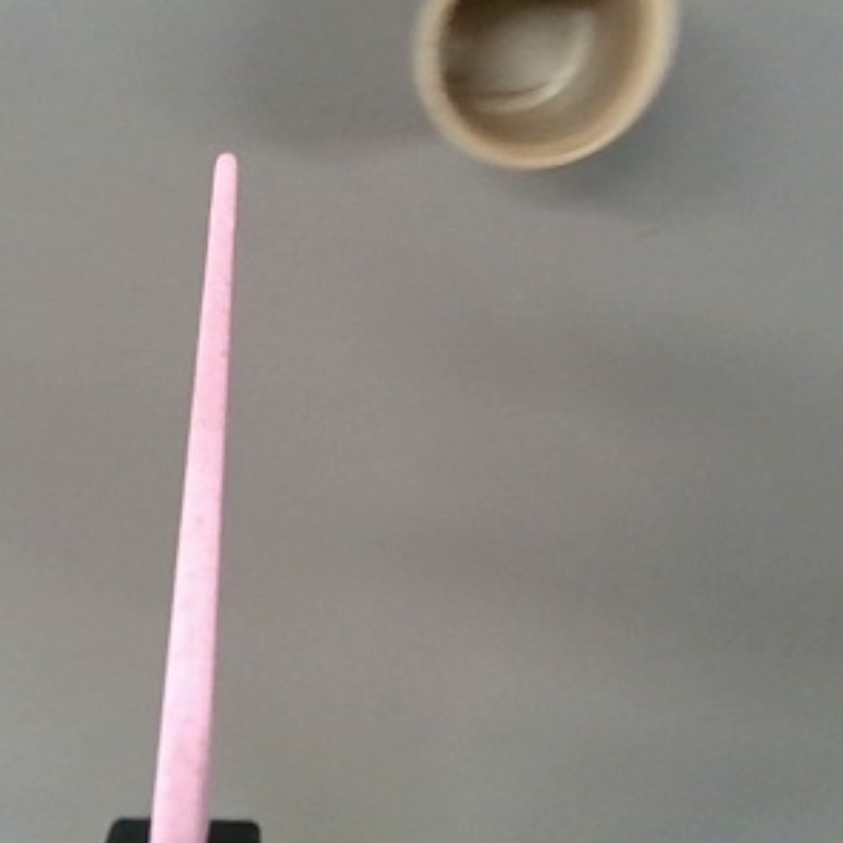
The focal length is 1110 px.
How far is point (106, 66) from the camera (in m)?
0.501
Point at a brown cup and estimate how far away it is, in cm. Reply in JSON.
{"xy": [548, 21], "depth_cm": 46.7}
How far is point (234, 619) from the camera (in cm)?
60.9
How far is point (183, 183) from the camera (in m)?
0.519
